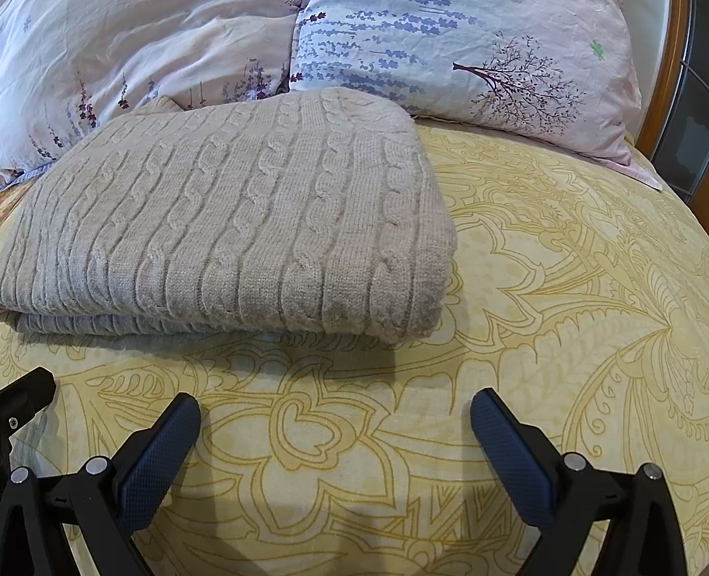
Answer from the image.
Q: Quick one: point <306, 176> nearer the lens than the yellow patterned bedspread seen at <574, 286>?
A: Yes.
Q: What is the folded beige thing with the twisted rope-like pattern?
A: It is a folded cable-knit item, such as a sweater or a blanket.
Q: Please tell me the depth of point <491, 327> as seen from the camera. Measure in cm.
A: 13.6 cm.
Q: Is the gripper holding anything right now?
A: No, its jaws are open and nothing is between them except the view of the bed below.
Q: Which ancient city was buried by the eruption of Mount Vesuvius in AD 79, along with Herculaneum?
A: Pompeii was buried by that eruption.
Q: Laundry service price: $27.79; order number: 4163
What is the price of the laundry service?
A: $27.79
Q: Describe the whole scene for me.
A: A folded beige cable-knit item lies on a bed covered with a yellow fabric with a floral pattern. Behind it are pale pillows printed with flowers and a tree. Dark gripper fingers with blue inner pads reach in from the bottom of the photo.
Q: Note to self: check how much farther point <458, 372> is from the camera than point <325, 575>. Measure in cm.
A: 5.1 cm.
